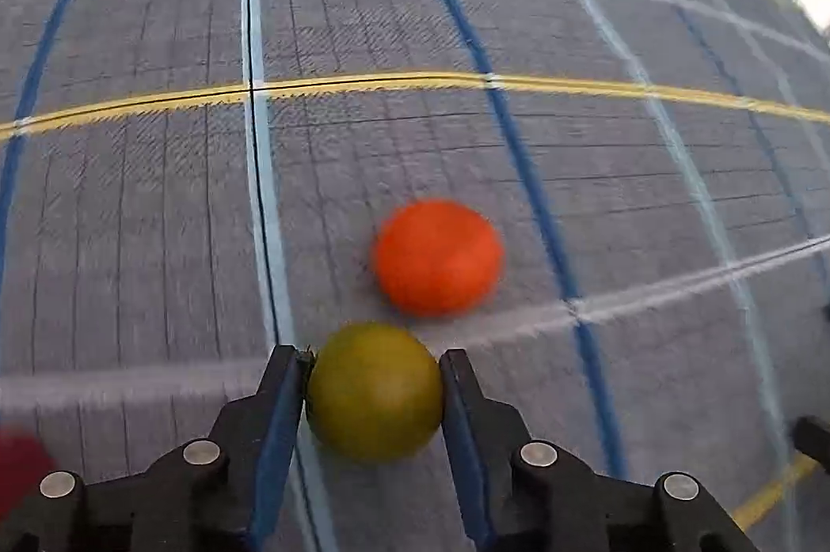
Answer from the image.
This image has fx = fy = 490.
### The green fruit located at <375, 392> won't move. To reach it, does the orange located at <437, 253> go up or down in the image?
down

### Is the orange located at <437, 253> narrow enough for the fingers, given they open to 20 mm? Yes or no?
no

